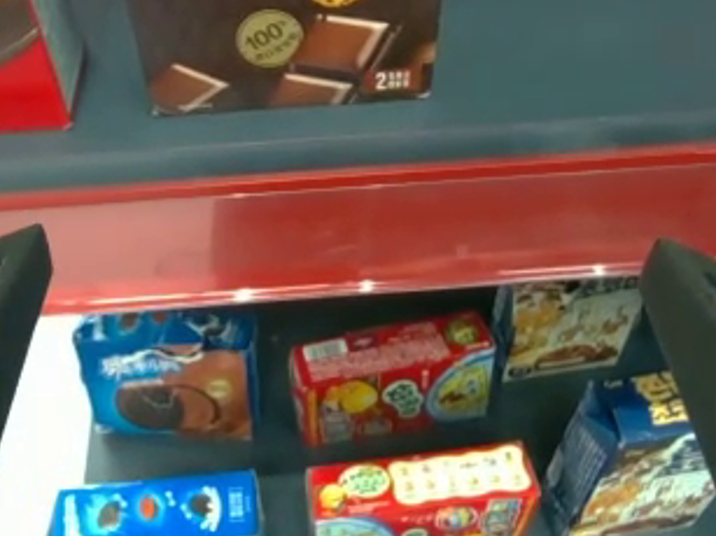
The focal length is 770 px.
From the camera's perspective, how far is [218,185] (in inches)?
8.03

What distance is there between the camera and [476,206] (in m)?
0.219

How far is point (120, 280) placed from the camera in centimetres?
21.2

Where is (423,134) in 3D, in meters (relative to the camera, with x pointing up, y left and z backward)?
(0.037, -0.018, -0.219)

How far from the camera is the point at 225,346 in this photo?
50.8cm

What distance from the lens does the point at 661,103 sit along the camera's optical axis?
0.775ft

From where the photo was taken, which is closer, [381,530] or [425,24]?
[425,24]

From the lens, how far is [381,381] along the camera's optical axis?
0.524 metres

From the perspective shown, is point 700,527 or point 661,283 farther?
point 700,527

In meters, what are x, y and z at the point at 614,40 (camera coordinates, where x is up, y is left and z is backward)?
(0.074, -0.083, -0.261)

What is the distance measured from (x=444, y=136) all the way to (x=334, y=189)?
0.036 meters

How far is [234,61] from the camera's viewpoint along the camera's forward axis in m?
0.207

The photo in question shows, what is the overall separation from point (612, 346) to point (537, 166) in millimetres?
413

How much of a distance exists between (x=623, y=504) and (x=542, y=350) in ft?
0.448

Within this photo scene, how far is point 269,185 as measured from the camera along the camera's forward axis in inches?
8.10

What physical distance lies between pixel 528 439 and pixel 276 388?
190 millimetres

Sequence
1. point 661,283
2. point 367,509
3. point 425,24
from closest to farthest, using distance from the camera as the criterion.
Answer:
point 661,283 → point 425,24 → point 367,509

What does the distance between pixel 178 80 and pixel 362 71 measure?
5.1 cm

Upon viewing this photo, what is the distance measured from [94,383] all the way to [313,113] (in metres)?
0.369

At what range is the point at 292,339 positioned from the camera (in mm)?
548

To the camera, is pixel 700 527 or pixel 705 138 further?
pixel 700 527

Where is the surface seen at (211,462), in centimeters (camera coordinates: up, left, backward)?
(-14.3, 10.9, -54.7)

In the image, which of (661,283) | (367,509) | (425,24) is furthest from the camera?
(367,509)
